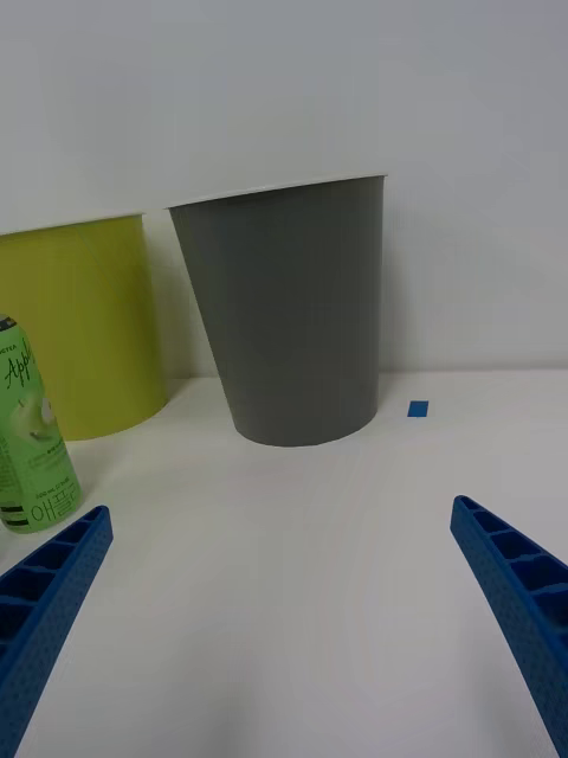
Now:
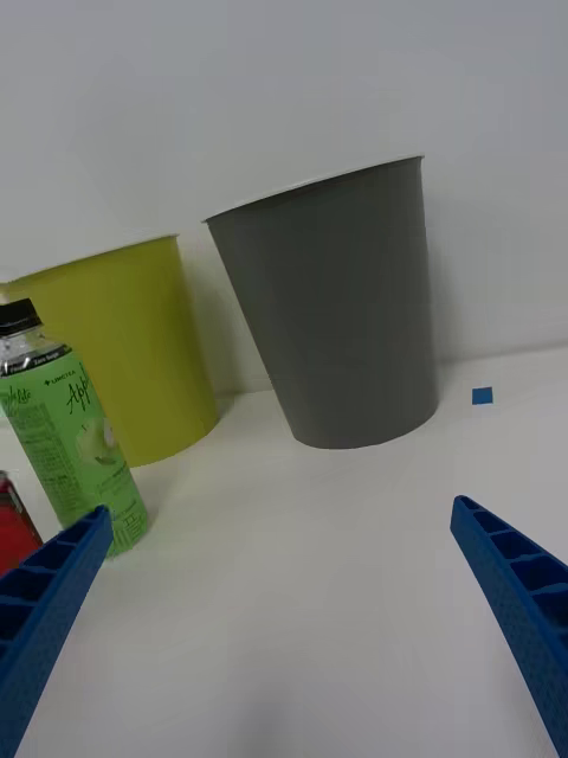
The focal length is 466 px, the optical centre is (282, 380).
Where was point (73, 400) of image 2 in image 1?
[12, 375]
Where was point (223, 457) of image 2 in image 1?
[164, 442]
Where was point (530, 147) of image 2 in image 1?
[494, 178]
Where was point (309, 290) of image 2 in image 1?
[263, 292]
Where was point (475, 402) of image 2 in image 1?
[410, 414]
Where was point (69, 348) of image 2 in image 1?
[13, 322]
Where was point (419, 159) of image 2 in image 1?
[382, 178]
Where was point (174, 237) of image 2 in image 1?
[139, 216]
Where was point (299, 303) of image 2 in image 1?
[253, 303]
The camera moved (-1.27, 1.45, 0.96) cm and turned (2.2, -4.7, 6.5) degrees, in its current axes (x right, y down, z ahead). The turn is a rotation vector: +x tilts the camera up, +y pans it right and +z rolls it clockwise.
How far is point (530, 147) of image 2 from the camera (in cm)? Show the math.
In image 1: (494, 178)
Lens distortion: small
Corrected for the turn = (494, 178) rotated by (-2.2, 4.7, -6.5) degrees = (514, 166)
Disparity in y = 166 - 147 = 19 px
Pixels from centre = 166 - 380 = -214 px
Depth = (focal length * move down - pixels from centre * move ahead) / disparity = (466 * 1.45 - (-214) * 0.96) / 19 = (675.7 - (-205.44)) / 19 = 881.14 / 19 = 46.4 cm
